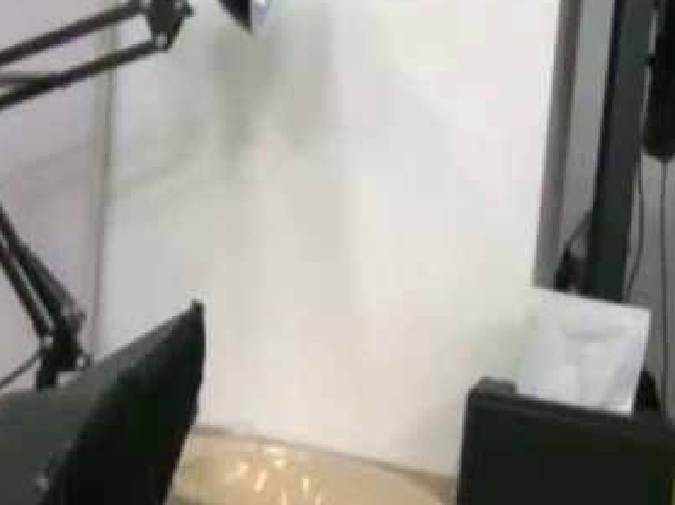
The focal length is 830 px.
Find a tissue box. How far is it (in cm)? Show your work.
Location: (544, 470)
Edges: (463, 447), (673, 489)
Size in the image = √((673 - 463)² + (489 - 447)²) = 214 px
Real size ≈ 19.7 cm
Distance from the camera = focal length × real size / size in the image = 830 × 19.7 / 214 = 76.4 cm
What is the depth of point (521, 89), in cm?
93.4
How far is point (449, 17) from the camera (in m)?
0.945
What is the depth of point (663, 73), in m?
1.086
